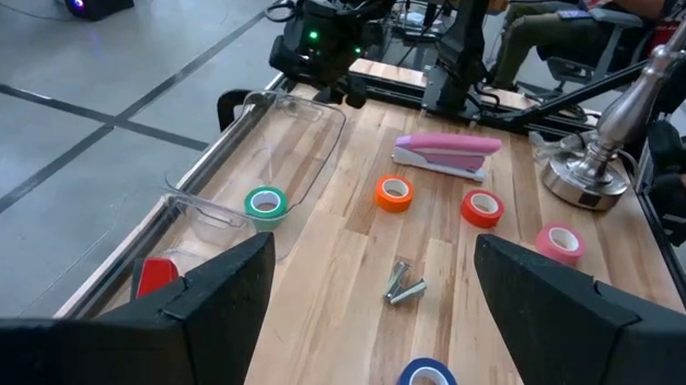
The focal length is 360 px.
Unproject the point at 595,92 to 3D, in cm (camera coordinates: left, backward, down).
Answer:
(-47.8, -66.1, -18.9)

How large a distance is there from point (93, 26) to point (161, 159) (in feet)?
6.45

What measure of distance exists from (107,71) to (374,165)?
260.3 centimetres

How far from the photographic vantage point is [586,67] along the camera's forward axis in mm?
1910

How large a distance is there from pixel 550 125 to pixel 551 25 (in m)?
1.17

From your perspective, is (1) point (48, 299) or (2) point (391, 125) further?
(1) point (48, 299)

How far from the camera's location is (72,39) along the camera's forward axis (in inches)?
107.48

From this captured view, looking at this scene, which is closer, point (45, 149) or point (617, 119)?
point (617, 119)

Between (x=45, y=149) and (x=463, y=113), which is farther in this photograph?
(x=45, y=149)

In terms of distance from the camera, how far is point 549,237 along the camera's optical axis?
0.52m

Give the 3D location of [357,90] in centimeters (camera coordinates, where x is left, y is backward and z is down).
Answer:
(-2.6, -65.9, -19.0)

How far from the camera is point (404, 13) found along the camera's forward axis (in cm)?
270.3

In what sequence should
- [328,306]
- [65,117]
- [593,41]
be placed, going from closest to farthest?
[328,306] < [593,41] < [65,117]

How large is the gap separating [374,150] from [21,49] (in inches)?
124.91

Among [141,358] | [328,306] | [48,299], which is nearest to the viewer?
[141,358]

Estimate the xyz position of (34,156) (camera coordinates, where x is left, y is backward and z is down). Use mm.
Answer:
(1576, -1796, -182)

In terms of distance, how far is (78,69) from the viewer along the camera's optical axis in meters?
2.44

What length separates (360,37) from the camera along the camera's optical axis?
0.53 meters

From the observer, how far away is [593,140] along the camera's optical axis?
1.900ft

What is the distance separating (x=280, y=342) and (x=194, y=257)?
16.9 centimetres

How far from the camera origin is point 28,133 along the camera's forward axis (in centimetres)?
191.5

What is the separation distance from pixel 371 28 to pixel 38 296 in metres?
1.49

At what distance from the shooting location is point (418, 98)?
2.621 feet
